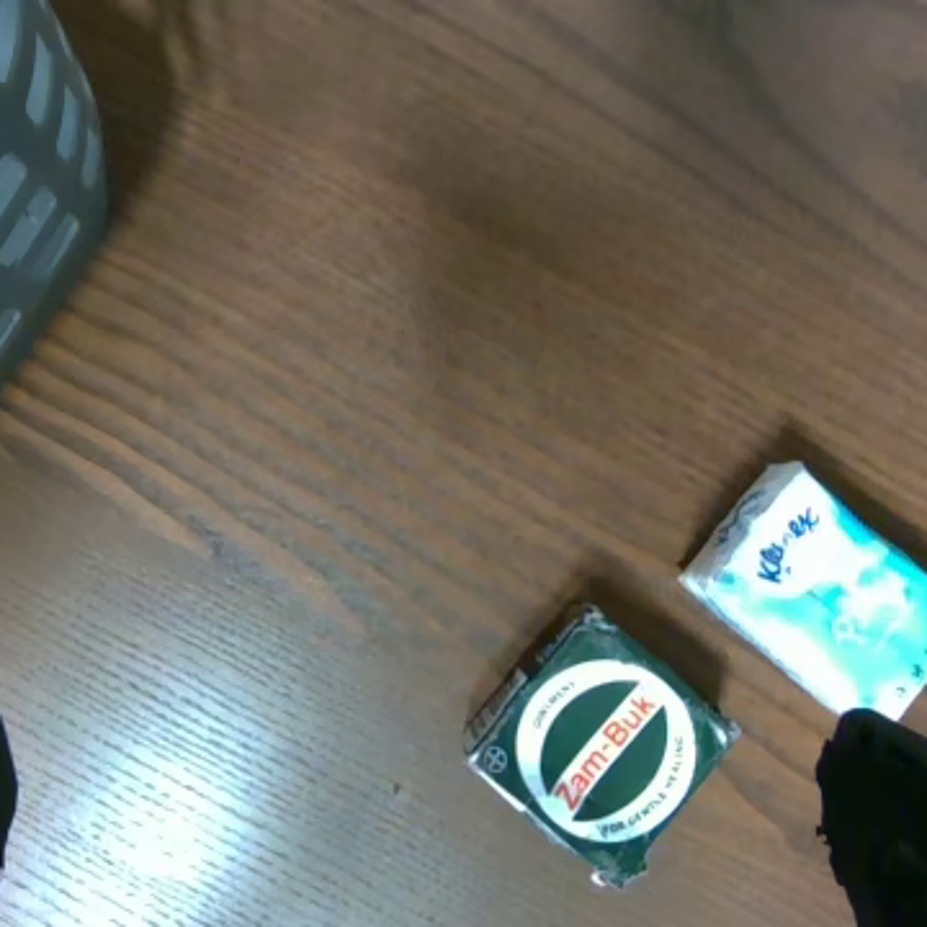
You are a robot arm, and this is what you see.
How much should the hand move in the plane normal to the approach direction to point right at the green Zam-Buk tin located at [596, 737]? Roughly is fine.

6 cm to the right, then 12 cm down

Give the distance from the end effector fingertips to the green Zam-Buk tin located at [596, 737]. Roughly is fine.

About 18 cm

